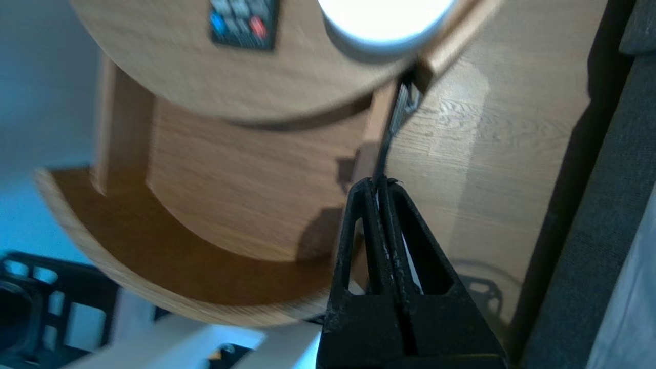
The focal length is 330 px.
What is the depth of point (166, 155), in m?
0.39
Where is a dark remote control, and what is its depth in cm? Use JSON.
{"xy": [242, 18], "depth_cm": 24.3}
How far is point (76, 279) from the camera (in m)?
0.45
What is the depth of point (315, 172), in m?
0.35
